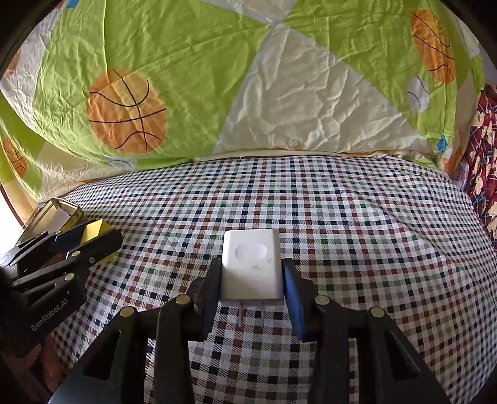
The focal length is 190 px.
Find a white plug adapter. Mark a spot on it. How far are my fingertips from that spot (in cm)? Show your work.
Where the fingertips would meet: at (252, 266), depth ≈ 12.9 cm
White plug adapter: at (251, 267), depth ≈ 10.7 cm
Forward = object depth - fingertip depth = 10.7 - 12.9 = -2.2 cm
Right of the fingertips ≈ 0.0 cm
Down from the fingertips ≈ -0.6 cm
Straight-line distance = sqrt(forward^2 + right^2 + down^2) = sqrt((-2.2)^2 + 0.0^2 + (-0.6)^2) = 2.3 cm
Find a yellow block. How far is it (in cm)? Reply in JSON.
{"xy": [94, 231], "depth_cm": 12.2}
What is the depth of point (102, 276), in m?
0.158
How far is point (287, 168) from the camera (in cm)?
26.6
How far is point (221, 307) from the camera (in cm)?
13.4
